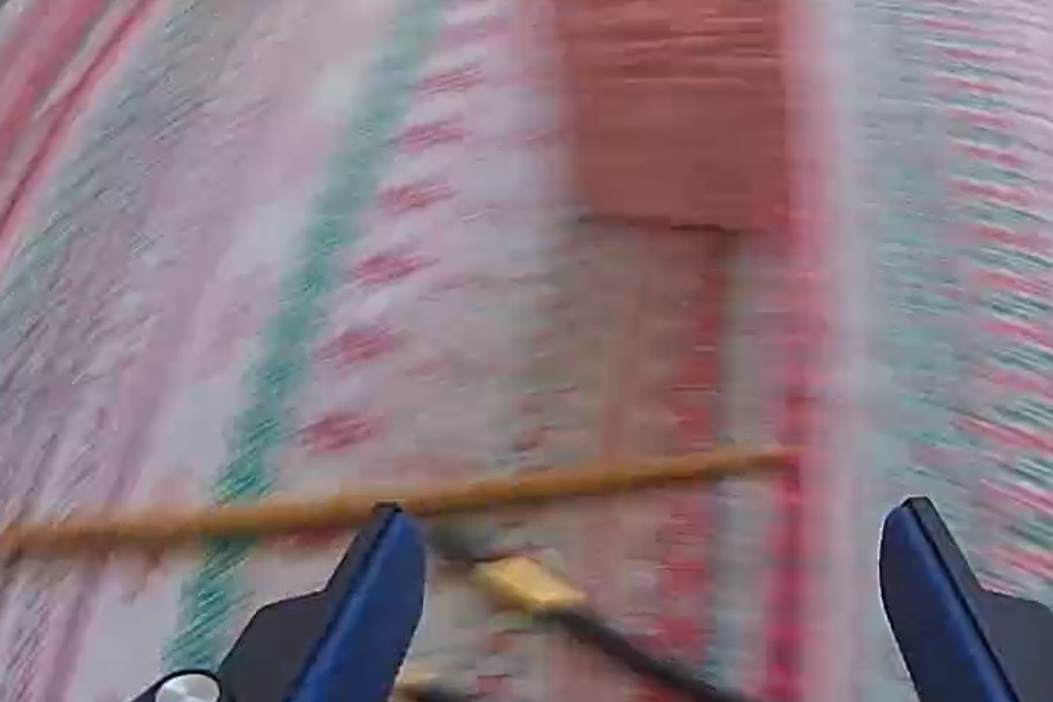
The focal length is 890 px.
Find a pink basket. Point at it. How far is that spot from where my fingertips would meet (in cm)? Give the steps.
Where the fingertips would meet: at (662, 542), depth ≈ 12.9 cm
Pink basket: at (679, 40), depth ≈ 21.6 cm
Forward = object depth − fingertip depth = 21.6 − 12.9 = 8.7 cm
Right of the fingertips ≈ 0.5 cm
Down from the fingertips ≈ -10.1 cm
Total distance = √(forward² + right² + down²) = √(8.7² + 0.5² + (-10.1)²) = 13.3 cm
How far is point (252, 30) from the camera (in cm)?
32.3
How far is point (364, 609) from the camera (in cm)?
9.1
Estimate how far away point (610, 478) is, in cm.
20.8
